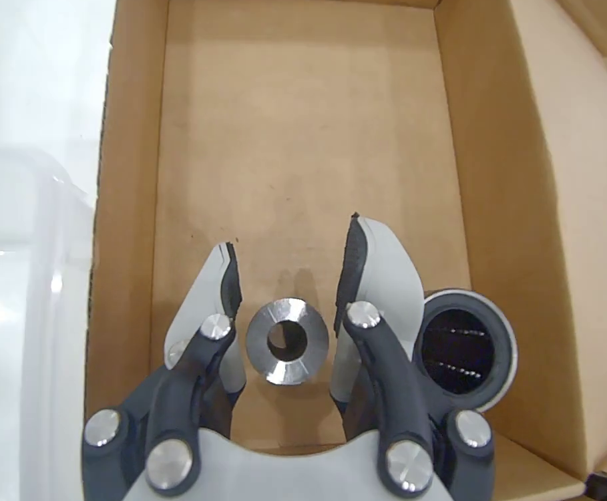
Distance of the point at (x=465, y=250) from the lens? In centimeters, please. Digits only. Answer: 21.1
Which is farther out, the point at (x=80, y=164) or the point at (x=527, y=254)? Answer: point at (x=80, y=164)
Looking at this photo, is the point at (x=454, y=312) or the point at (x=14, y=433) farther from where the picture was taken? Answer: point at (x=14, y=433)
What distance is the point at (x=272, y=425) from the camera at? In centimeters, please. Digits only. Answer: 18.5
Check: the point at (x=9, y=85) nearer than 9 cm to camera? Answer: No.
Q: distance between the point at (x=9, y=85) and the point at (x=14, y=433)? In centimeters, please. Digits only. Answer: 22.5
